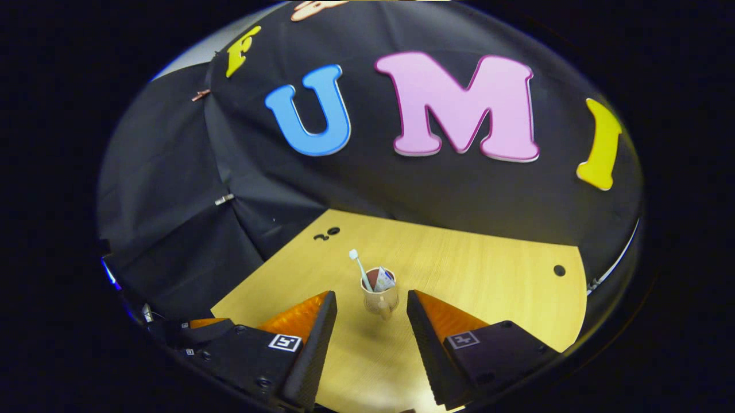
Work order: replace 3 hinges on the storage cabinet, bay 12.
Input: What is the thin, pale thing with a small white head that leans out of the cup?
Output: It looks like a toothbrush.
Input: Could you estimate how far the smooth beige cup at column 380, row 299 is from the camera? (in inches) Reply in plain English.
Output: 12.7 in or so.
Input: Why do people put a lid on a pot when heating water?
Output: A lid keeps the heat in, so the water boils sooner.
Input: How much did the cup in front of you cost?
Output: I can't tell from the photo.
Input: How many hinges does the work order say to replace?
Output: The work order says to replace 3 hinges.
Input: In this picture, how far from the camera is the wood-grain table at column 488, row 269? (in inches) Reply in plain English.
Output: 16.0 in, roughly.
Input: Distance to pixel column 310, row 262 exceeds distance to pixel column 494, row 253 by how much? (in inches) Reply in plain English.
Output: The gap is 5.2 in.
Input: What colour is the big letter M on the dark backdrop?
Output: Pink
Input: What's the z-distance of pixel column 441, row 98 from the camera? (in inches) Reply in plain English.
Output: Depth: 11.8 in.
